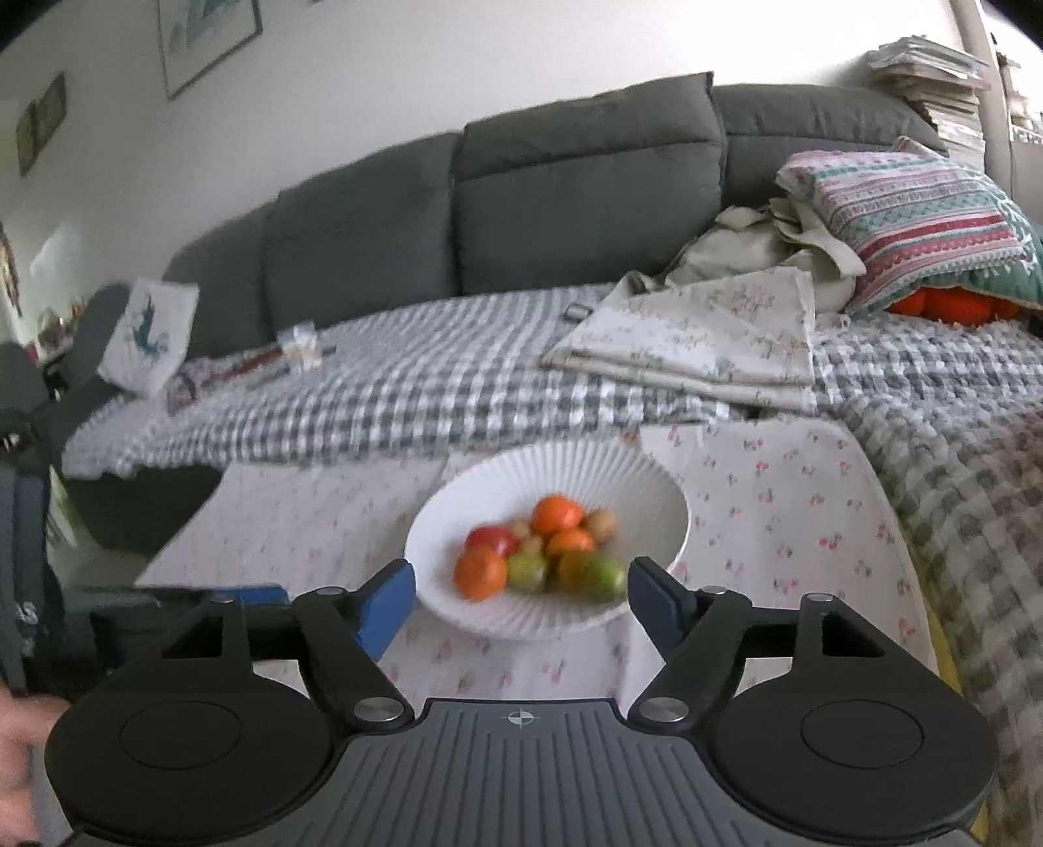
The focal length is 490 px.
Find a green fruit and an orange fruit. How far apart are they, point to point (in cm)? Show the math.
Green fruit: at (527, 569), depth ≈ 33.1 cm
Orange fruit: at (480, 574), depth ≈ 31.7 cm
Gap across the image ≈ 3.1 cm
Depth gap = 33.1 - 31.7 = 1.4 cm
Straight-line distance = √(gap across the image² + depth gap²) = √(3.1² + 1.4²) = 3.4 cm
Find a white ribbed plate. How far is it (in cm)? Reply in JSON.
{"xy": [603, 474], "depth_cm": 41.4}
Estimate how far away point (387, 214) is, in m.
1.028
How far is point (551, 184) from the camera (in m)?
0.888
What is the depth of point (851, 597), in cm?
25.2
